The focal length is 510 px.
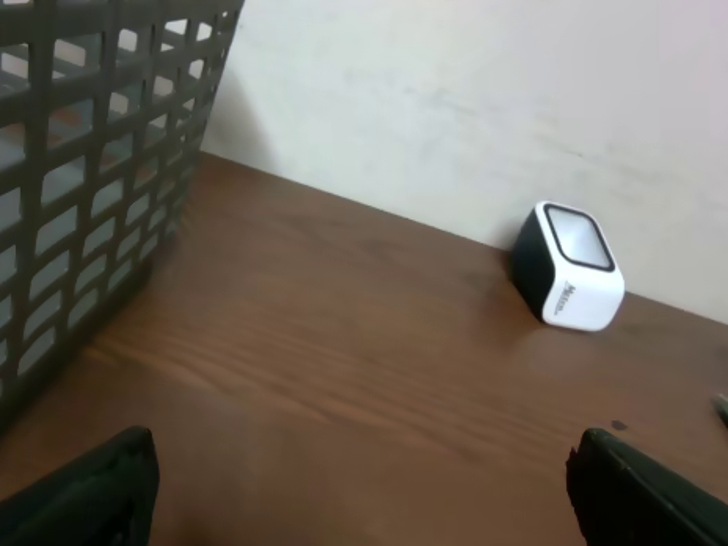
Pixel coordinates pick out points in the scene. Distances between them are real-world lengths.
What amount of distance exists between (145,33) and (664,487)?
234 millimetres

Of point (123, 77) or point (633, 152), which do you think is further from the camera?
point (633, 152)

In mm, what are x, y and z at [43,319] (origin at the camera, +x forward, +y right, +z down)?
(222, -141, 20)

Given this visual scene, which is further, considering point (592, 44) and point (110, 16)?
point (592, 44)

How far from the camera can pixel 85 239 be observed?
22.5 centimetres

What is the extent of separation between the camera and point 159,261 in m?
0.402

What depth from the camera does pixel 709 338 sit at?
0.630 metres

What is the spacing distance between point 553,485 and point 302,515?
17.6cm

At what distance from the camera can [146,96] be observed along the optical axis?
224mm

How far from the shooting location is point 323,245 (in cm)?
50.8

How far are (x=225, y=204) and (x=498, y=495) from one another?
36.4 centimetres

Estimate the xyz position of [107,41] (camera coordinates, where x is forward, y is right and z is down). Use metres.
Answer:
(0.174, -0.088, -0.080)

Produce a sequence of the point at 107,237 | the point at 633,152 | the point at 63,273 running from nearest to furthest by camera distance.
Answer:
the point at 63,273, the point at 107,237, the point at 633,152

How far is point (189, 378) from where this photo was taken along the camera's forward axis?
31.4cm

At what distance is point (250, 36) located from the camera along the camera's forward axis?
54.1 centimetres

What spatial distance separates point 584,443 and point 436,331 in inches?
14.04

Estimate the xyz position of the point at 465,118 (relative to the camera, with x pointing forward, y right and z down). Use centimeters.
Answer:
(57.2, 11.3, -17.3)

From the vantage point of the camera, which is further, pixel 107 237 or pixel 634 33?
pixel 634 33

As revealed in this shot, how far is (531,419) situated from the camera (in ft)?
1.267

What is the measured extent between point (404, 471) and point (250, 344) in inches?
5.29

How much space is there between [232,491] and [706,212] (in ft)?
2.046

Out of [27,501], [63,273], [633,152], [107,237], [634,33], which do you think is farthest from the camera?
[633,152]

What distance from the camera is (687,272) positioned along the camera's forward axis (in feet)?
2.143
